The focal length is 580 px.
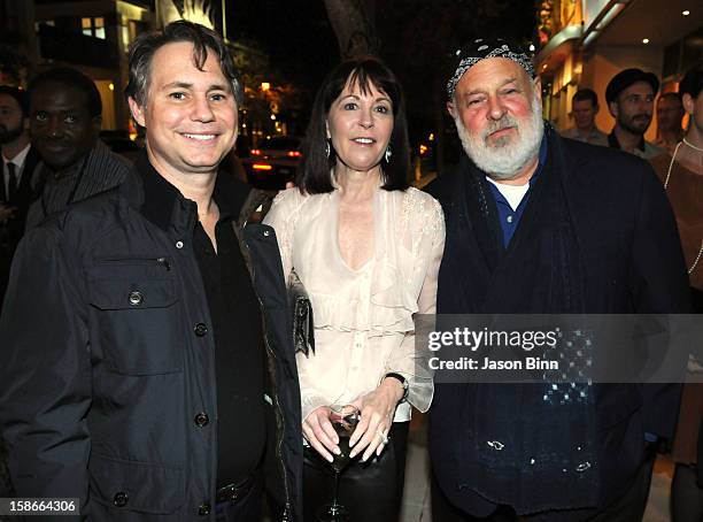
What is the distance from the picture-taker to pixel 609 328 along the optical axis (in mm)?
2150

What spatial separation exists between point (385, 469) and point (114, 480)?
1096 mm

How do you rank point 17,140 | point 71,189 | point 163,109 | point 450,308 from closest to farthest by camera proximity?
point 163,109 < point 450,308 < point 71,189 < point 17,140

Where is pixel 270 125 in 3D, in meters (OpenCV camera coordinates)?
(-5.98, -9.96, 42.91)

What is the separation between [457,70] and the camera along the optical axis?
8.37 ft

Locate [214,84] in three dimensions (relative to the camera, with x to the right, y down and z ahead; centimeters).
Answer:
(-48, -62, 204)

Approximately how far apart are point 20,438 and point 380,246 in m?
1.48

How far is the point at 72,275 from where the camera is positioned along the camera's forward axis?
169 centimetres

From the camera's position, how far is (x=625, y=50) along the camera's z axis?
16.0 m

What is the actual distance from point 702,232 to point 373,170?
66.5 inches

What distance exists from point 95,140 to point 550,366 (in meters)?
2.91

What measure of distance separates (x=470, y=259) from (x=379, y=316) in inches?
17.7

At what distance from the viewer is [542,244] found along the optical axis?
7.05ft

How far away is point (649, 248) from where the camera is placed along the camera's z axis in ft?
7.02

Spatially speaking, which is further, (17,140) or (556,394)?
(17,140)

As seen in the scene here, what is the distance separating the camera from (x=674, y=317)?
216 centimetres

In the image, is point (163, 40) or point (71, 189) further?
point (71, 189)

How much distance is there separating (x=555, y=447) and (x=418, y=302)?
809 millimetres

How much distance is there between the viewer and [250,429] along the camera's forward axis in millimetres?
2012

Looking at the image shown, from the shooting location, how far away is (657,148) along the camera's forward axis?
596cm

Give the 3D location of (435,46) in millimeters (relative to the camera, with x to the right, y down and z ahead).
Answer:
(2480, -6292, 17078)

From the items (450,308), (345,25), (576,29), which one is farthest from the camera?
(576,29)
